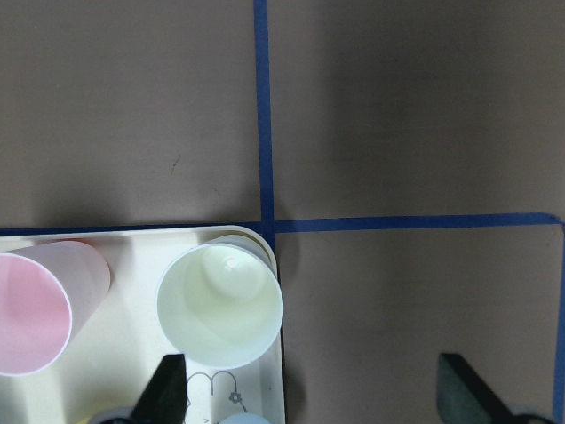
Find the depth of the surface at (21, 119). Answer: 12.3 inches.
How far is the surface at (491, 229) from me, looking through this camera? Answer: 12.8 inches.
How far off is the surface at (349, 86) from whoever took this picture? Answer: 12.2 inches.
The surface at (255, 111) is how far from the camera? Answer: 12.3 inches.
Work out how far the surface at (472, 58) is from the camera's viewpoint. Answer: 12.1 inches.
Estimate, in the real 3D scene, the distance from the surface at (349, 86) to the surface at (21, 119). Answer: 9.8 inches.
